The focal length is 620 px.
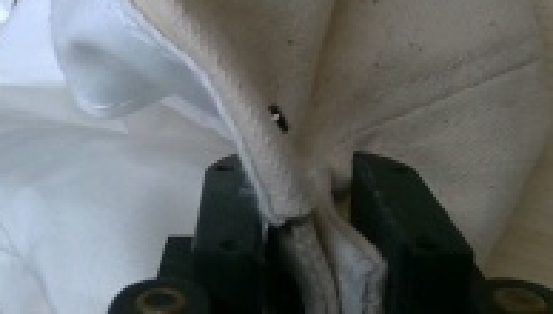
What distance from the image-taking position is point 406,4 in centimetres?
11.4

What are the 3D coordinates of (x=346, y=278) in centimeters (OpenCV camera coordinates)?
(0.9, 1.6, 8.1)

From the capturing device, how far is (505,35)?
117 mm

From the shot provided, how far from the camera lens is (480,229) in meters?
0.13

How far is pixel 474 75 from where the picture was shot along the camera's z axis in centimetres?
11.8

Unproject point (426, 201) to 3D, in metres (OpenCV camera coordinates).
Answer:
(0.021, 0.006, 0.087)

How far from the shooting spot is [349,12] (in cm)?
11.1

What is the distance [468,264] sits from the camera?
0.245 feet

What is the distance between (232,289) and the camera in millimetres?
75

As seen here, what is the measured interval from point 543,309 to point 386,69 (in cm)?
5.6

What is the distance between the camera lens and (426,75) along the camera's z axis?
0.380ft

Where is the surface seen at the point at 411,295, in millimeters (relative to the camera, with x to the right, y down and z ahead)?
(16, 17, 75)

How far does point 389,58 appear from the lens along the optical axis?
4.47 inches

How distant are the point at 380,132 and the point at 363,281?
1.73 inches
